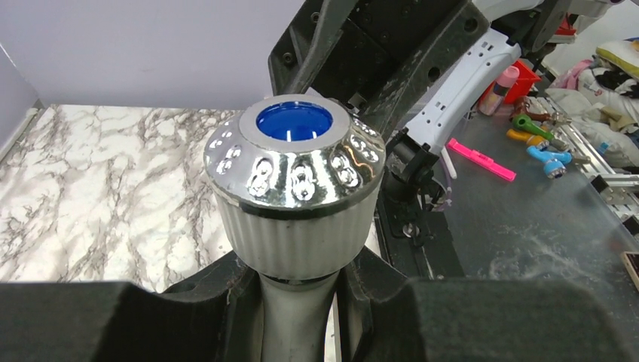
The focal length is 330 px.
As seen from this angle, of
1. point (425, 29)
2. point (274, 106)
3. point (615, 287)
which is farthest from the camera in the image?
point (615, 287)

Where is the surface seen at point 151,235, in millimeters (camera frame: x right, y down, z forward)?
(-291, 86, 550)

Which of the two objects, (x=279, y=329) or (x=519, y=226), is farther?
(x=519, y=226)

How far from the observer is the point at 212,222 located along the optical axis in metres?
0.577

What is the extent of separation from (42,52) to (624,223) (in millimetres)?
1262

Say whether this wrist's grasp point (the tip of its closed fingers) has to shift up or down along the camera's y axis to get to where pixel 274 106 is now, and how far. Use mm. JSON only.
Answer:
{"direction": "up", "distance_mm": 35}

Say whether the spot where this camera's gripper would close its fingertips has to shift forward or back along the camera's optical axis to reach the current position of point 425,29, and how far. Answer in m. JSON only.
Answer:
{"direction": "forward", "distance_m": 0.048}

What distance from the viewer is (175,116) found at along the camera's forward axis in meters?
0.749

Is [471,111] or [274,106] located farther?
[471,111]

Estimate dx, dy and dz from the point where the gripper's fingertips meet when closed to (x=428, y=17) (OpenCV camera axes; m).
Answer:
(0.070, -0.118, 0.043)

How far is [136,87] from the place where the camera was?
761 mm

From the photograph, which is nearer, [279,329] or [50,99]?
[279,329]

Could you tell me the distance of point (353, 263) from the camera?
0.093m

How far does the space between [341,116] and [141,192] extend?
638mm

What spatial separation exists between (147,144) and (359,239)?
72.5cm

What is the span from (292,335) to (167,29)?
0.752 meters

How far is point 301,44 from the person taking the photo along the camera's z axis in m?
0.191

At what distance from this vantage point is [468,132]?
80.3cm

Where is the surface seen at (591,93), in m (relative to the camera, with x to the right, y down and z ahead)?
(1.598, -0.542, 1.914)

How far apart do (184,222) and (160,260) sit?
0.076 metres

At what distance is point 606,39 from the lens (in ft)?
6.599

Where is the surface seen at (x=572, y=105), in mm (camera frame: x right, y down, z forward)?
(1477, -469, 1908)

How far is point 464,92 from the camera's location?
49.2 cm

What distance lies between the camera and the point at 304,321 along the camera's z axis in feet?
0.300

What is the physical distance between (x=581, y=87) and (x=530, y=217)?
189.5 cm

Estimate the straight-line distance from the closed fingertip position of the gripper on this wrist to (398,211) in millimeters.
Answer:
491

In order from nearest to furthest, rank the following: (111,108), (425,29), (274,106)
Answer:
(274,106), (425,29), (111,108)
